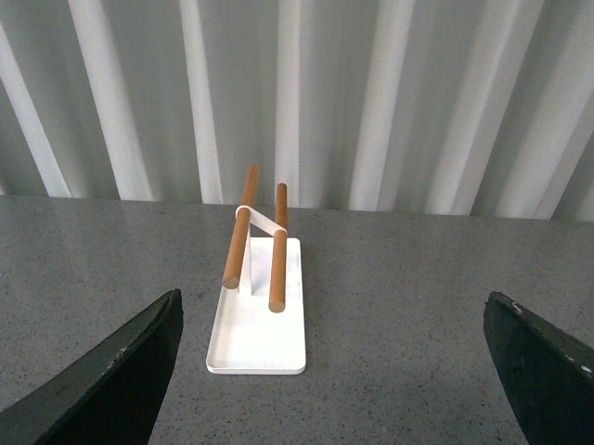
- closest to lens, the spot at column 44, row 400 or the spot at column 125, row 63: The spot at column 44, row 400
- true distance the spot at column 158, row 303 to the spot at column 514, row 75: 67.0 centimetres
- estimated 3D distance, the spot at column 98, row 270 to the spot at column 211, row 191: 24.8 centimetres
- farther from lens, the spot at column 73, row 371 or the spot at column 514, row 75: The spot at column 514, row 75
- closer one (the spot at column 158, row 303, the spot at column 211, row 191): The spot at column 158, row 303
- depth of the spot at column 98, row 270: 53.1 centimetres
